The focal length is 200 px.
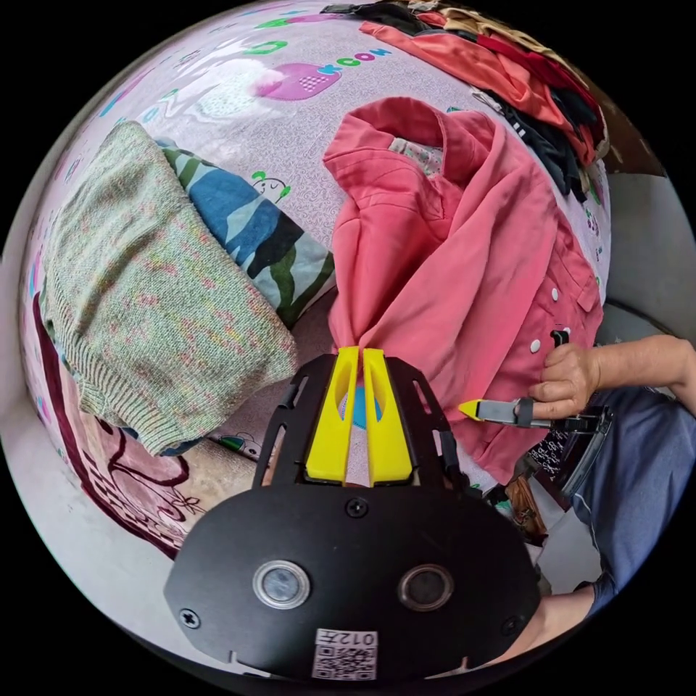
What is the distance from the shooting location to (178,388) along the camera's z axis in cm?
15.2

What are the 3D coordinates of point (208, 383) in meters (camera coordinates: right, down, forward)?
(-0.125, 0.027, 0.153)

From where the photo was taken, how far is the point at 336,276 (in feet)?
0.577

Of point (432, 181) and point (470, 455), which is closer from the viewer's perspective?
point (432, 181)

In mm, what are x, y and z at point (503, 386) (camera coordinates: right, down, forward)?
(281, 59, 308)

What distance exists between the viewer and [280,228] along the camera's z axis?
0.490ft

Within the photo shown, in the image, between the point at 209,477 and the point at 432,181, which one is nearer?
the point at 432,181

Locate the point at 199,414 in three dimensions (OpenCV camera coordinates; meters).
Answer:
(-0.152, 0.061, 0.167)

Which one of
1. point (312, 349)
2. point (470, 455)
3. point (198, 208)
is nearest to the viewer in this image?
point (198, 208)

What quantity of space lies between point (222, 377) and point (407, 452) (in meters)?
0.157

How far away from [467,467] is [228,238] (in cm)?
58.0

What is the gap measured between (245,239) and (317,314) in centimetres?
12.3

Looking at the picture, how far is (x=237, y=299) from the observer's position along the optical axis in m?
0.142

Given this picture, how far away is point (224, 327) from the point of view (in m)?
0.143

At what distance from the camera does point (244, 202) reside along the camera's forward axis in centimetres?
13.0

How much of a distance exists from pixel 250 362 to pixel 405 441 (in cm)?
13.7

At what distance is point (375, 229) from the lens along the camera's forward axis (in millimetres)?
168

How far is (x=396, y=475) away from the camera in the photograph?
61 millimetres

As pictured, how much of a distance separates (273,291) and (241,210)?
7.9cm

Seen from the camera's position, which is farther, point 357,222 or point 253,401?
point 253,401

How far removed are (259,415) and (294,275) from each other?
20.8 cm

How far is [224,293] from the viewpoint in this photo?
138mm

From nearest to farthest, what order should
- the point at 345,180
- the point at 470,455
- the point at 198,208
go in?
the point at 198,208 < the point at 345,180 < the point at 470,455
